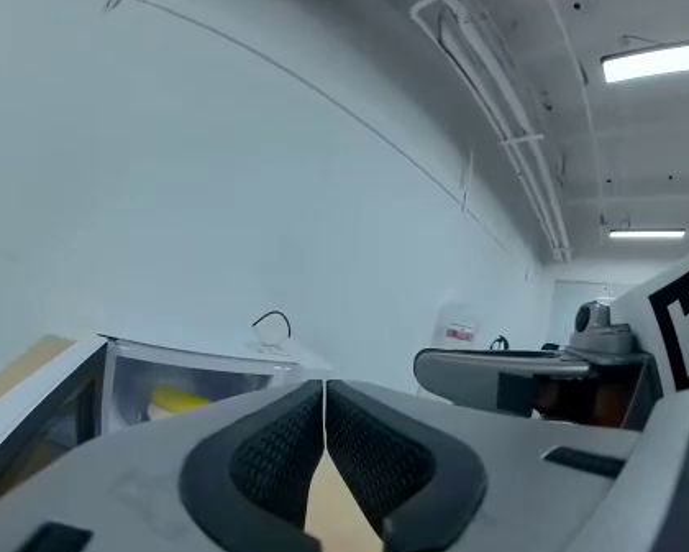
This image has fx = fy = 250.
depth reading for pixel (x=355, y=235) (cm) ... 121
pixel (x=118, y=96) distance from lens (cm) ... 52
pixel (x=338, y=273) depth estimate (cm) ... 116
